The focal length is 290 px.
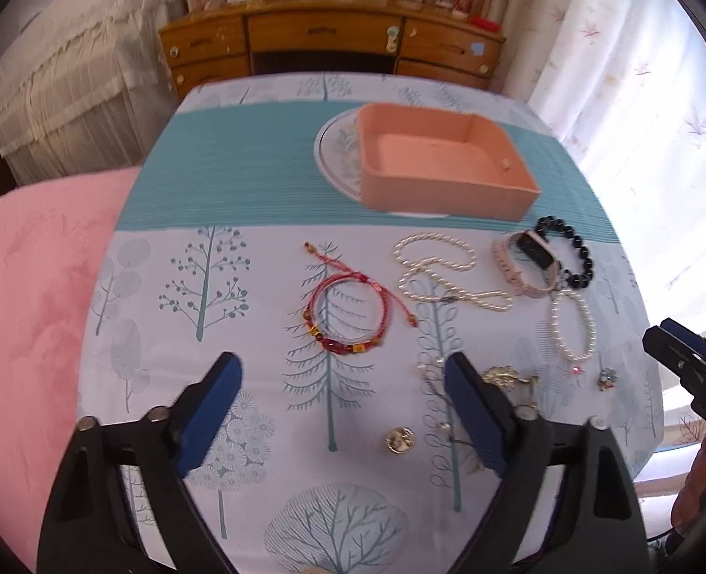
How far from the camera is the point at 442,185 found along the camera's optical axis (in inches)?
8.90

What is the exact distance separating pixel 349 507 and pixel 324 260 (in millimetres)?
192

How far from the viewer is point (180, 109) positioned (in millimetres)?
332

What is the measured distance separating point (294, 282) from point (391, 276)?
0.255 ft

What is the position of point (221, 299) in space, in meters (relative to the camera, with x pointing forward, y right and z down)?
(0.212, -0.105, 0.011)

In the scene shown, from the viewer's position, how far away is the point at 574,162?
13.85 inches

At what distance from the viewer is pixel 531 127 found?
37.8 cm

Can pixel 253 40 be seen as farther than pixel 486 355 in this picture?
Yes

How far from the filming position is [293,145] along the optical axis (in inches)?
11.59

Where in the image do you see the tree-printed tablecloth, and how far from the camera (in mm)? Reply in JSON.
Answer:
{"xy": [258, 315], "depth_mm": 209}

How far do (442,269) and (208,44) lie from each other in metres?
1.037

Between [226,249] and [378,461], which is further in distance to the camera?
[226,249]

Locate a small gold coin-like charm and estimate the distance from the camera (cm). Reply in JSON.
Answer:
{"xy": [399, 440], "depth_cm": 17.7}

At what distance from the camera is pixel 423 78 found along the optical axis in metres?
0.758

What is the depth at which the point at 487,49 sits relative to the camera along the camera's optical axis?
608 mm

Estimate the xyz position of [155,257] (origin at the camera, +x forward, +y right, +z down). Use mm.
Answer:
(222, -186, -26)

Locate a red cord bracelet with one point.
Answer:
(349, 315)

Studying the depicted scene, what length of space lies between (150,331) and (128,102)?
107.7cm

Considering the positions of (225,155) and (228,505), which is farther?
(225,155)

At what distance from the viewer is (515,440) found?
0.211 feet
